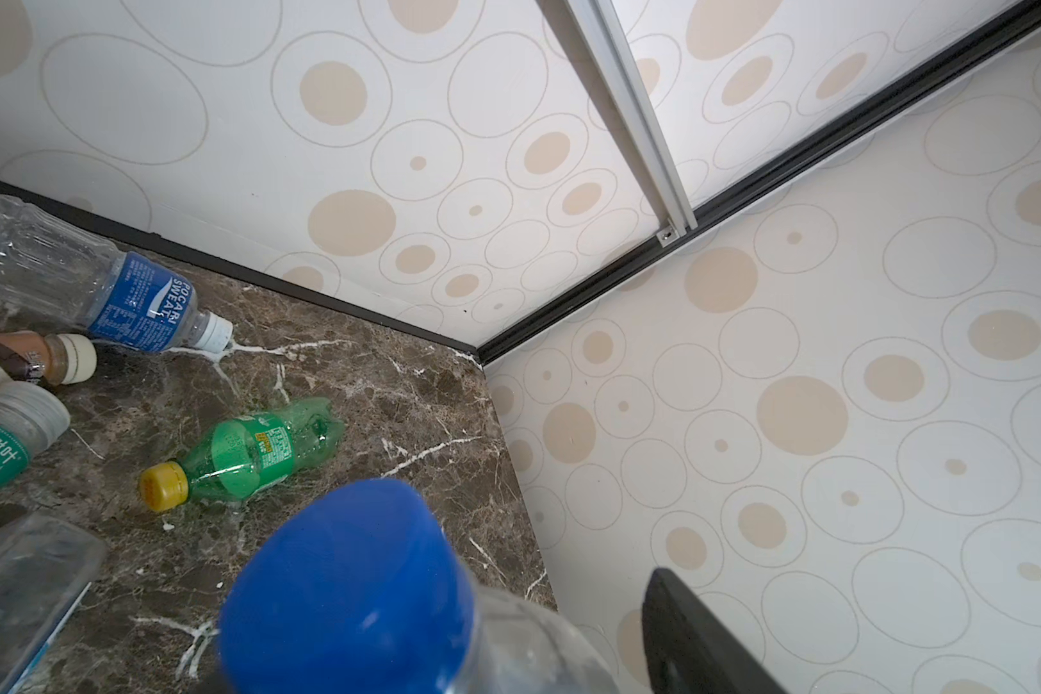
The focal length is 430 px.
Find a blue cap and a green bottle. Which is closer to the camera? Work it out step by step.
Blue cap: pixel (323, 600), depth ≈ 5.6 cm
Green bottle: pixel (255, 448), depth ≈ 33.9 cm
Compare the depths: 5.6 < 33.9
Closer to the camera: blue cap
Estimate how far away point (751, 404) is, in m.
0.648
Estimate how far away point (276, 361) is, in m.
0.465
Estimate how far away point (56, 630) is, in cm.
22.0
